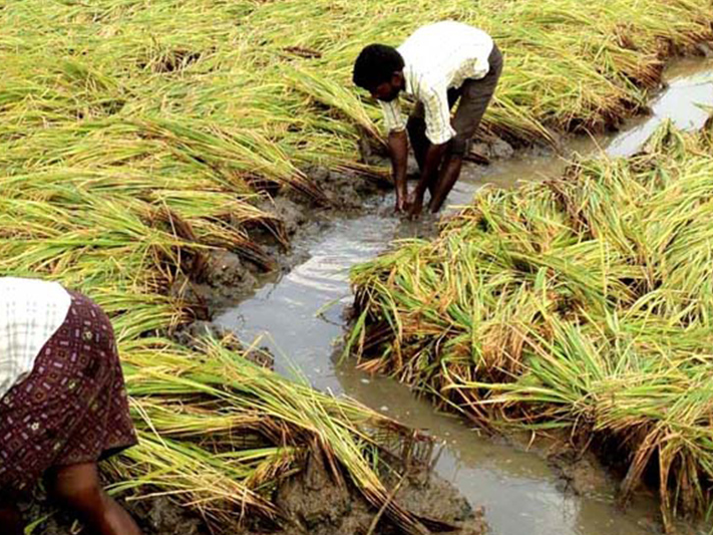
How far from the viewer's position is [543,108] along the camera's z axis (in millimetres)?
6870

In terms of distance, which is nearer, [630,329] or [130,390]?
[130,390]

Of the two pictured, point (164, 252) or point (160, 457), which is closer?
point (160, 457)

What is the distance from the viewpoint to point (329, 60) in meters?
6.71

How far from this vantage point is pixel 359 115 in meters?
6.12

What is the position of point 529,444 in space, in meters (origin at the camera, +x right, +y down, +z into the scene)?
(0.62, 0.64, 3.84)

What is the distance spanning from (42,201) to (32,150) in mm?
537

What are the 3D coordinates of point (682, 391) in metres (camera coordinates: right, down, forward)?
(1.11, 0.43, 3.70)

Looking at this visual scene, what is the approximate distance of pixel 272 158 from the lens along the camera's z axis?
5.57 m

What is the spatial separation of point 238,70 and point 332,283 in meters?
1.99

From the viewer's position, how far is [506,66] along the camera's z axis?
7.15m

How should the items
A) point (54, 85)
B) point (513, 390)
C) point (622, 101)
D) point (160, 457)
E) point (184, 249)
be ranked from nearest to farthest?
point (160, 457) → point (513, 390) → point (184, 249) → point (54, 85) → point (622, 101)

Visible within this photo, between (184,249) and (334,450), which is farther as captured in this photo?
(184,249)

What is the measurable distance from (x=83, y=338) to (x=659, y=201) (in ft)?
11.3

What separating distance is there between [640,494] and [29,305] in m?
2.16

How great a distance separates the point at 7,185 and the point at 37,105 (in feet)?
3.23

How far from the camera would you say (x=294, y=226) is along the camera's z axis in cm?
536

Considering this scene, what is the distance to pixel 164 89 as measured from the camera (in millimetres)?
6011

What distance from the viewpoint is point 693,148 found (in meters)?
6.13

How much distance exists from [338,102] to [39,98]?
170 cm

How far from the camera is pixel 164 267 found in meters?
4.51

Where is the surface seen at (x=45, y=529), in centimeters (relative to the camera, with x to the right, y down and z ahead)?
(-95, 80, 315)

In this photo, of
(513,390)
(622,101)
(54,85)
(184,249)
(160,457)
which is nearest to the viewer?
(160,457)
